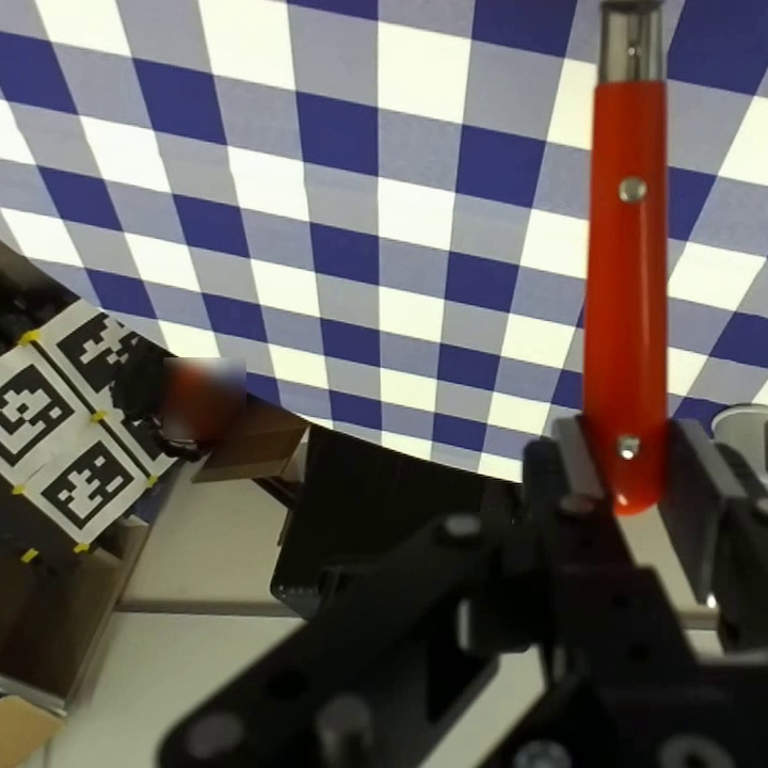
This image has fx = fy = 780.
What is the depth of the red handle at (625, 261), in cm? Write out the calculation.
Real span ~ 8.7 cm
Opposite edges: (625, 82), (625, 513)
Span in the image = 513 - 82 = 431 px
Distance from the camera = focal length * real span / span in the image = 780 * 8.7 / 431 = 15.7 cm
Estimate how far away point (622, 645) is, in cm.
9.1
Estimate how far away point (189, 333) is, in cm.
57.0
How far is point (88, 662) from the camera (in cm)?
224.4
